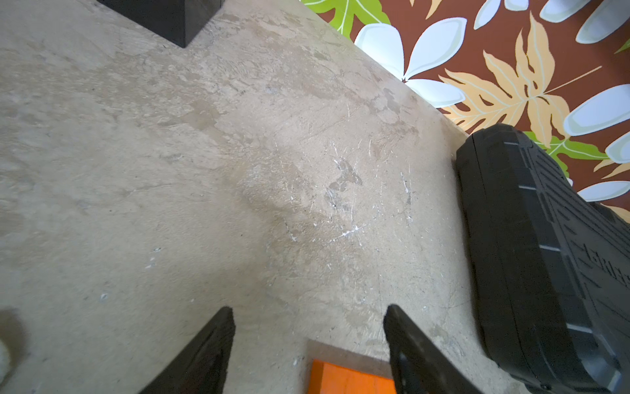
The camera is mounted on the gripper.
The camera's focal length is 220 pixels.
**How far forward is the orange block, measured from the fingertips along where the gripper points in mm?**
6 mm

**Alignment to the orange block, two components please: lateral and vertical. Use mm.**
Right by 12 mm, down by 59 mm

